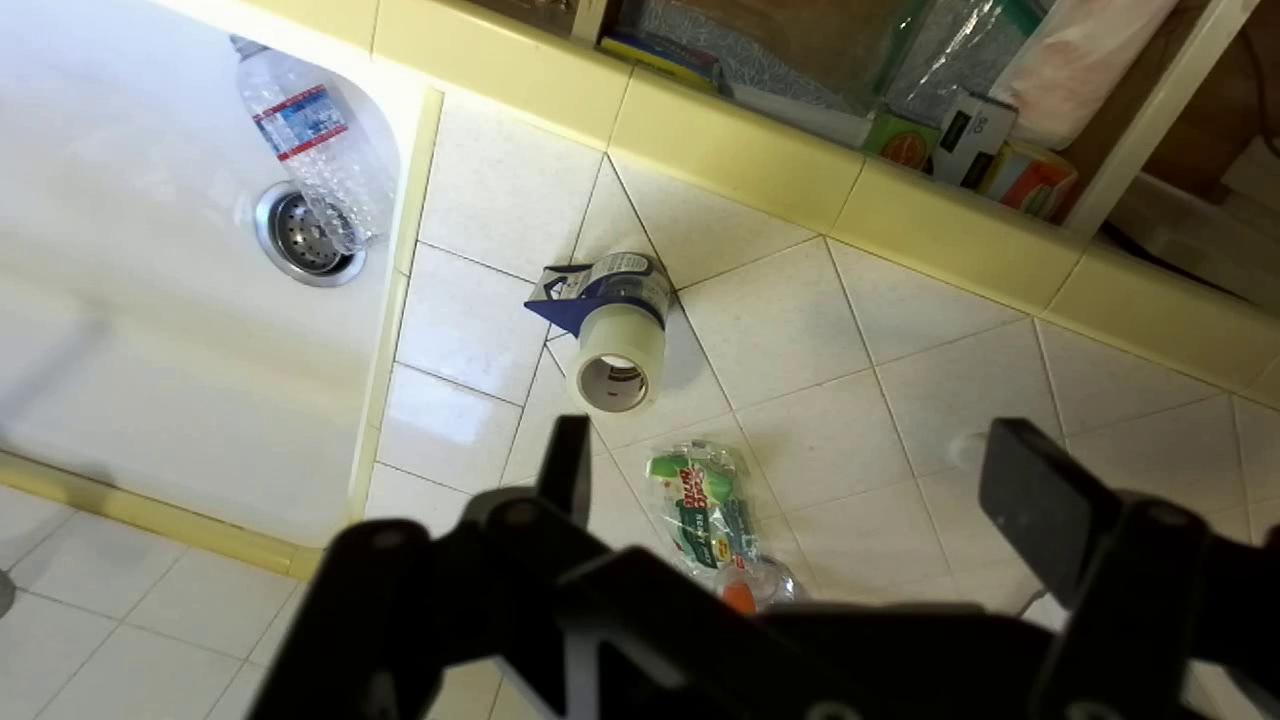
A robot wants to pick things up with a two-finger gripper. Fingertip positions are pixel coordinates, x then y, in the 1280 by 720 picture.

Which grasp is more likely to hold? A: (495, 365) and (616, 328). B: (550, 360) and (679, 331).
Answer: B

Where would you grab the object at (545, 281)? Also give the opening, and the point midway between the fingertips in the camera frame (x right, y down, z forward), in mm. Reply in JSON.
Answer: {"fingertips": [[561, 338], [676, 383]], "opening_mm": 78, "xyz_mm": [-17, -1, 465]}

